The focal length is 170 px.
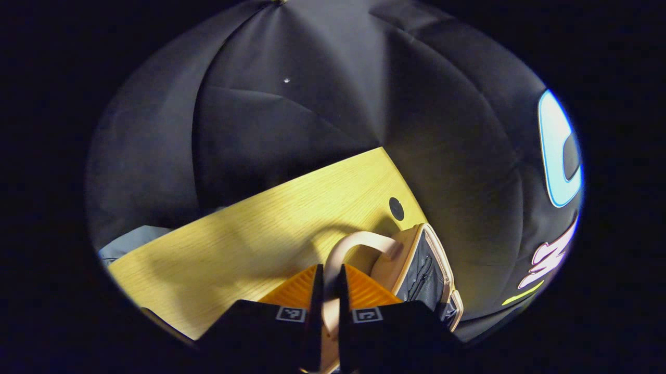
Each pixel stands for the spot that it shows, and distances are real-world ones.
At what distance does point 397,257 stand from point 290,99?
390 millimetres

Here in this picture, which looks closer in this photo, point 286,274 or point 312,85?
point 286,274

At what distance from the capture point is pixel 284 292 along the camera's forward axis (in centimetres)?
8.4

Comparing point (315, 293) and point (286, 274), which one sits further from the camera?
point (286, 274)

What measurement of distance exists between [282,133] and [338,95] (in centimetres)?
16.9

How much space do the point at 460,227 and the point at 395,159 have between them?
0.912 ft

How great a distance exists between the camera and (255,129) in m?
0.337

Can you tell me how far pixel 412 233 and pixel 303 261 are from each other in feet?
0.488

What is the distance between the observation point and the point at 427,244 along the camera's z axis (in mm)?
252

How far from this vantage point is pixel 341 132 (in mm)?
406

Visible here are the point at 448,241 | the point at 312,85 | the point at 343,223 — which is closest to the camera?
the point at 343,223

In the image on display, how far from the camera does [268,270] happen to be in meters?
0.130

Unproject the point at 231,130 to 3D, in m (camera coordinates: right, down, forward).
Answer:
(-0.242, -0.157, 0.310)

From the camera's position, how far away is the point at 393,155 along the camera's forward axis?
16.46 inches

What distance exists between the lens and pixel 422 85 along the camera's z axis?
23.4cm

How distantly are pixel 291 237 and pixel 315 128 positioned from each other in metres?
0.321

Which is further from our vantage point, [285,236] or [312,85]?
[312,85]

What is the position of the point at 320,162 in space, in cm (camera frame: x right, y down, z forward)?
(-4.5, -9.0, 47.2)

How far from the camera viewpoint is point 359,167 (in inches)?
12.04

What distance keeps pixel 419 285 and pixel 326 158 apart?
409mm

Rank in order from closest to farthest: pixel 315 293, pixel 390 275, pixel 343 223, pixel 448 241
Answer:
pixel 315 293 → pixel 390 275 → pixel 343 223 → pixel 448 241

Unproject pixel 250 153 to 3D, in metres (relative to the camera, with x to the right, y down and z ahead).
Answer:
(-0.216, -0.105, 0.372)

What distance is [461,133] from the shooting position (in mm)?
240
